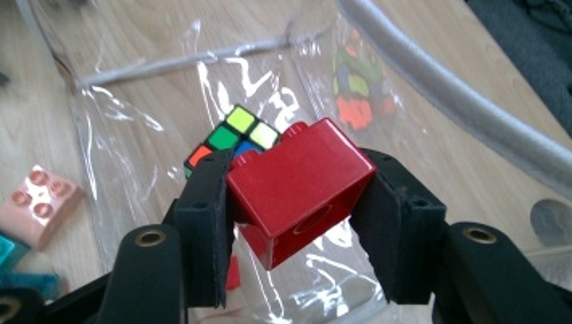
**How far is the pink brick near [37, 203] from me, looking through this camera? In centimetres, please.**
21.2 cm.

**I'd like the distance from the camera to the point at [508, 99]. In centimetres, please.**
37.0 cm.

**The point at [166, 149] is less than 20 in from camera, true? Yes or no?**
Yes.

